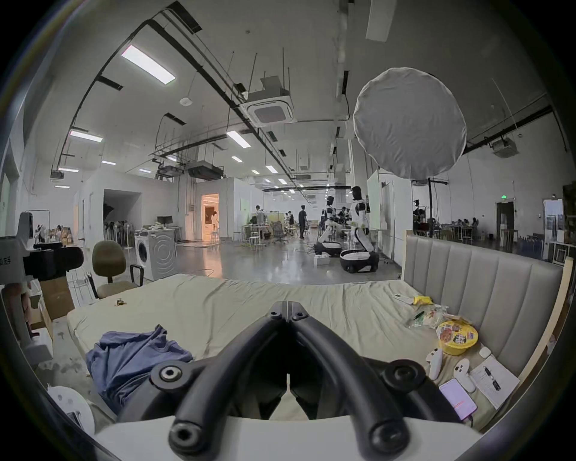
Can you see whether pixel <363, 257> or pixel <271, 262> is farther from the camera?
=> pixel <271, 262>
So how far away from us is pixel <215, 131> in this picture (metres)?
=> 6.12 m
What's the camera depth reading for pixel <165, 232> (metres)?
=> 2.39 m
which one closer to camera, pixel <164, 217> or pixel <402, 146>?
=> pixel <402, 146>
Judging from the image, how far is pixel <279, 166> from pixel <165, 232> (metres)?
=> 6.74 m
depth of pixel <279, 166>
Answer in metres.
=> 8.07 m
